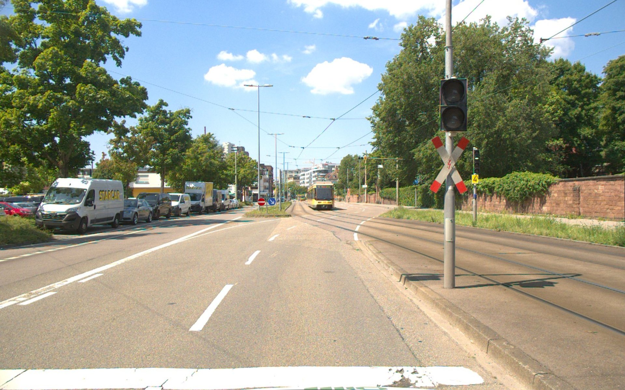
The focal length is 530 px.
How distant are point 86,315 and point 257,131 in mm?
36923

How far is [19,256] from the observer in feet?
47.5

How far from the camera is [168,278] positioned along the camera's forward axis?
9.87 metres

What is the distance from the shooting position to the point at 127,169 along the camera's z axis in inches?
1501

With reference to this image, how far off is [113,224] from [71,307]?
22.3 meters

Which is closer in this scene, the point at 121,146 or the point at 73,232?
the point at 73,232

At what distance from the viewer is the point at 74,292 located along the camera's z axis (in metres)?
8.39

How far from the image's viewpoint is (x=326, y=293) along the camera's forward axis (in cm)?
820

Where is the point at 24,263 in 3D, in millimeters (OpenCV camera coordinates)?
(-6981, 1626, 12511)

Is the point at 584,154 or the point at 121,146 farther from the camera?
the point at 584,154

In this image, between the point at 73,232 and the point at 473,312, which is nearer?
the point at 473,312

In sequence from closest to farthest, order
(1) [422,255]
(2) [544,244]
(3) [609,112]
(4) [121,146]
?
(1) [422,255], (2) [544,244], (4) [121,146], (3) [609,112]

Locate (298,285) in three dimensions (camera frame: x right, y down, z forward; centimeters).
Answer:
(-32, 149, 876)

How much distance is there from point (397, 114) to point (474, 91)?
9.42 m

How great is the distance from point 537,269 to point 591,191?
1881cm

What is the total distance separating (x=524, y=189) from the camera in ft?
107

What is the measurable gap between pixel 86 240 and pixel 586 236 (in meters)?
17.4

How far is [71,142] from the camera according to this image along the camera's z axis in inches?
1086

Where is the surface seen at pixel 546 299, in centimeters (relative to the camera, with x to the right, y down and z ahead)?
(308, 138, 708)

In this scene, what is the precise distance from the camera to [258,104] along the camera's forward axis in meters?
43.0

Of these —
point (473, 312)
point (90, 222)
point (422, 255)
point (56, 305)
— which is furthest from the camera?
point (90, 222)

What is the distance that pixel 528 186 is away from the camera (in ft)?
106

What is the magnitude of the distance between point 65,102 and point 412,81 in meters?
32.2
